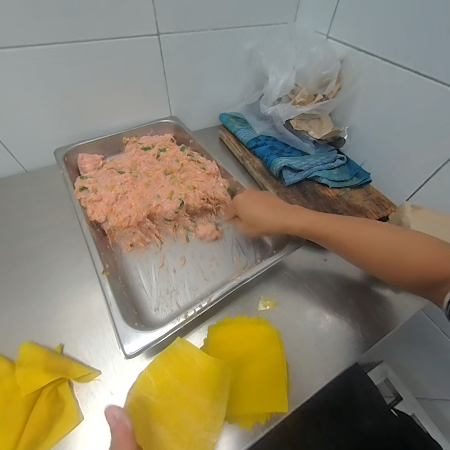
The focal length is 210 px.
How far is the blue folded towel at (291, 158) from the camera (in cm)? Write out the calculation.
Edges: (221, 123), (370, 175)
True span ~ 41.7 cm
Span in pixels = sqrt((370 - 221)**2 + (175 - 123)**2) = 158 px
Distance from the camera = focal length * true span / span in pixels = 210 * 41.7 / 158 = 55.4 cm
